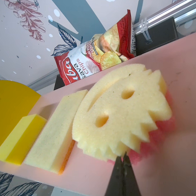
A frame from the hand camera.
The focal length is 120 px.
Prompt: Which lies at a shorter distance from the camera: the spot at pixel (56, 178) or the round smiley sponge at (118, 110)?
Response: the round smiley sponge at (118, 110)

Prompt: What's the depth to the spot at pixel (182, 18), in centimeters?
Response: 20.2 cm

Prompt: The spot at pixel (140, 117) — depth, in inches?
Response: 3.5 in

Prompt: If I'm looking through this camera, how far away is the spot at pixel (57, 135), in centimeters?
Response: 19.2 cm

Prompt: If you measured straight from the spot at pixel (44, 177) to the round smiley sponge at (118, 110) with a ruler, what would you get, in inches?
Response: 5.9 in

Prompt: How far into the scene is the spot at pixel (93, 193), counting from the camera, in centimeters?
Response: 12.3 cm

